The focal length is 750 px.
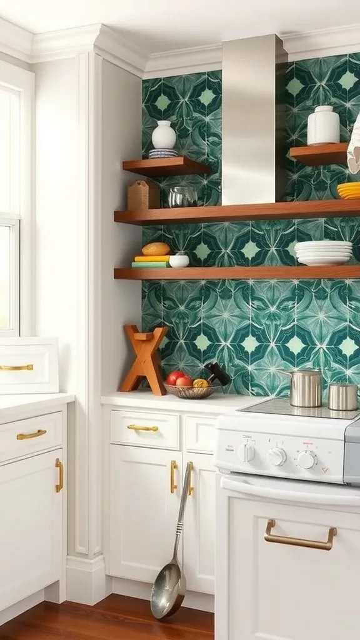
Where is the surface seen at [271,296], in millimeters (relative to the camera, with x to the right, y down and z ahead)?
(417, -107, 3420)

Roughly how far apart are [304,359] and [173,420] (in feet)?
2.13

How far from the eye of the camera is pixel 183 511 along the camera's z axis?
10.3 ft

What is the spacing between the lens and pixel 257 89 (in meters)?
3.24

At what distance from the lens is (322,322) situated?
3.32 meters

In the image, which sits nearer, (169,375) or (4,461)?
(4,461)

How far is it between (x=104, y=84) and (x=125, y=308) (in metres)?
1.02

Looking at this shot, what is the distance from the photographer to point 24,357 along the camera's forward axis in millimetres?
3283

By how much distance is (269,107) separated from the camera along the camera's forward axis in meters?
3.21

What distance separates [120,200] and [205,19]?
879 millimetres

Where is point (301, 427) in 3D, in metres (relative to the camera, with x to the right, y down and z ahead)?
(0.42, 0.38, 2.61)

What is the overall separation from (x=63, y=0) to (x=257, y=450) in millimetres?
1884

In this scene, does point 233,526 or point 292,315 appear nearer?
point 233,526

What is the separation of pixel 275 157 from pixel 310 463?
1353 millimetres

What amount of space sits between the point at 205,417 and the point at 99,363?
0.55 metres

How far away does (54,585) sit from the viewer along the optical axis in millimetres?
3299

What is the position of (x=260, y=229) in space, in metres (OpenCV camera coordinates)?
(0.37, -0.42, 3.43)

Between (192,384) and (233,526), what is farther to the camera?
(192,384)

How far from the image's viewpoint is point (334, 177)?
3301 millimetres

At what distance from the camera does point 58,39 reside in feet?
10.9

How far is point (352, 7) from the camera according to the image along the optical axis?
2.96 m
